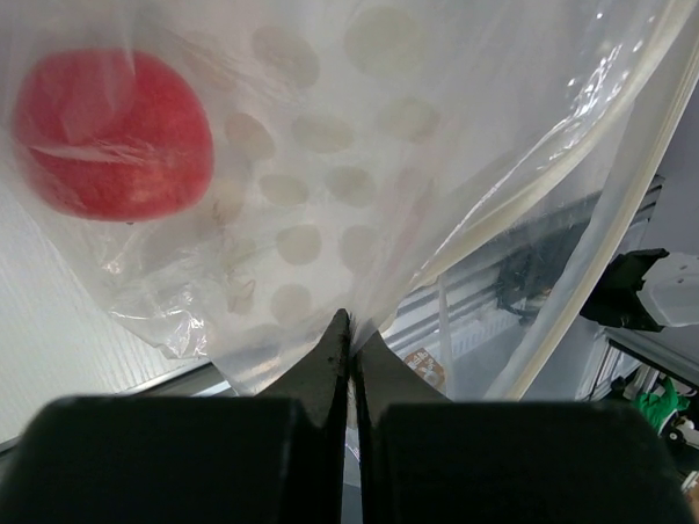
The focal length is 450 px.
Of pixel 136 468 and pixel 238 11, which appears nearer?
pixel 136 468

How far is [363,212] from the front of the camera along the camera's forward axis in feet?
1.07

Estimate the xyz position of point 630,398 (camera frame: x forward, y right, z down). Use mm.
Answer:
(1307, 838, 406)

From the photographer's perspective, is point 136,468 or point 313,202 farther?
point 313,202

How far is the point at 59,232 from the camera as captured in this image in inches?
9.16

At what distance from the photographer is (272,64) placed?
0.859 feet

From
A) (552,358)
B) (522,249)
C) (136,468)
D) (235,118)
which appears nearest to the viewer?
(136,468)

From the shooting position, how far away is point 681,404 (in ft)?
4.28

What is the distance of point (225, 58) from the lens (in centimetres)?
24.7

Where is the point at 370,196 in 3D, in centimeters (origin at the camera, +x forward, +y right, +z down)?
(32.5, 1.5, -4.8)

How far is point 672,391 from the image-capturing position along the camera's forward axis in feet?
4.22

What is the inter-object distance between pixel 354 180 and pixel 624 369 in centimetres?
107.1

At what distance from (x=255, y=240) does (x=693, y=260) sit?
445 millimetres

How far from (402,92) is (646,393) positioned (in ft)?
4.50

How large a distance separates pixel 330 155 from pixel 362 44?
0.241ft

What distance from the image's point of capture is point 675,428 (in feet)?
4.28

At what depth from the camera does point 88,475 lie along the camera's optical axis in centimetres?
2.9
